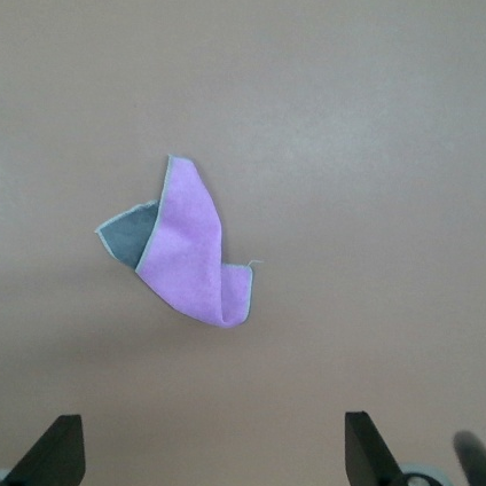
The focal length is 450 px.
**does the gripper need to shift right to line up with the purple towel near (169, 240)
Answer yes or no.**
no

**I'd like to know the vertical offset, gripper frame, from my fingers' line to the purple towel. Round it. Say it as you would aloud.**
up by three centimetres

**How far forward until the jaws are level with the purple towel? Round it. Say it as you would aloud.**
forty-four centimetres

